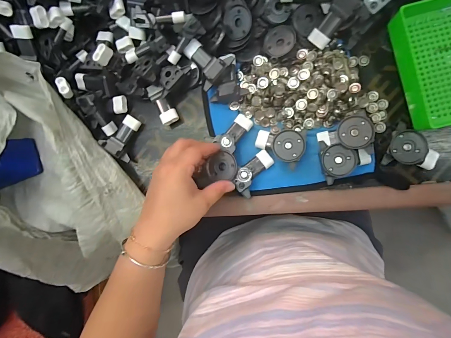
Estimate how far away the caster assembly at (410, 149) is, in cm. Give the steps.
Opposite edges: (386, 150), (439, 156)
Actual span ≈ 6.9 cm
Span in the image = √((439 − 386)² + (156 − 150)²) = 53 px
Focal length ≈ 260 px
Distance from the camera = focal length × actual span ÷ span in the image = 260 × 6.9 ÷ 53 = 33.8 cm
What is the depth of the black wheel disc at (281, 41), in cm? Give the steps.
Opposite edges: (263, 41), (296, 41)
Actual span ≈ 4.5 cm
Span in the image = 296 − 263 = 33 px
Distance from the camera = focal length × actual span ÷ span in the image = 260 × 4.5 ÷ 33 = 35.5 cm
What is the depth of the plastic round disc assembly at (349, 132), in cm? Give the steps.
Opposite edges: (318, 141), (365, 114)
Actual span ≈ 7.2 cm
Span in the image = √((365 − 318)² + (141 − 114)²) = 54 px
Distance from the camera = focal length × actual span ÷ span in the image = 260 × 7.2 ÷ 54 = 34.7 cm
